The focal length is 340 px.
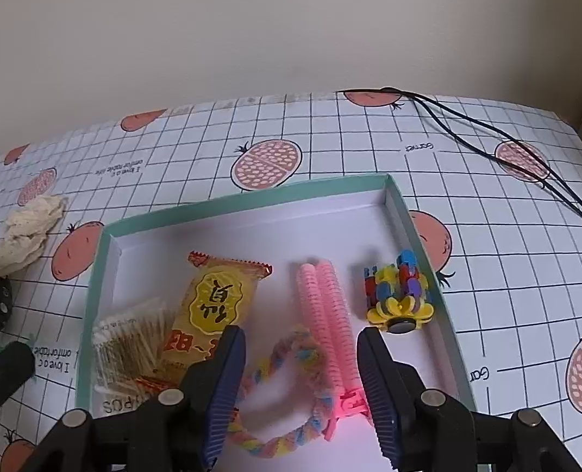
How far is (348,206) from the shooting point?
254 millimetres

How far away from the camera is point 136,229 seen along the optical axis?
0.810ft

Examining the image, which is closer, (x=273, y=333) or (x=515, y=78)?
(x=273, y=333)

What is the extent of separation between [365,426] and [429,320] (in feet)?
0.23

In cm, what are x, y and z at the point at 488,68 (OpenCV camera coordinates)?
(25.8, -22.4, 34.3)

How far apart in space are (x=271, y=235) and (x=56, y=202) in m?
0.24

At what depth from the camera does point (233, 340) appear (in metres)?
0.11

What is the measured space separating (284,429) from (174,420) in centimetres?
12.1

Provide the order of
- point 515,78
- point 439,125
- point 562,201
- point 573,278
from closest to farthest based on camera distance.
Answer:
point 573,278 < point 562,201 < point 439,125 < point 515,78

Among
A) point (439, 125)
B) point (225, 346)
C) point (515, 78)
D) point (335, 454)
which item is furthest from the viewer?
point (515, 78)

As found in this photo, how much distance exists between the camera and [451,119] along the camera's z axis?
0.31 m

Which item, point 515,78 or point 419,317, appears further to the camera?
point 515,78

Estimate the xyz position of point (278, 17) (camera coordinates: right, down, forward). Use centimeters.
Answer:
(-1.6, -25.6, 33.0)

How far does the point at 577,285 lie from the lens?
19.0 centimetres

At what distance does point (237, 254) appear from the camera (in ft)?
0.80

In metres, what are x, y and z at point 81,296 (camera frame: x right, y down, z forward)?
(-0.178, 0.050, 0.240)

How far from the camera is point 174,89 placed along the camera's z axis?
39.1cm

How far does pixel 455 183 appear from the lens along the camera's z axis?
0.863 ft

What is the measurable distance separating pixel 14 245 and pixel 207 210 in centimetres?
20.5

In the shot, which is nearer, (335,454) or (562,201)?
(335,454)

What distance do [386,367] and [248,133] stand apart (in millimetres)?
296

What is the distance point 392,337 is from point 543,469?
0.15m

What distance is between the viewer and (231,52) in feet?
1.19
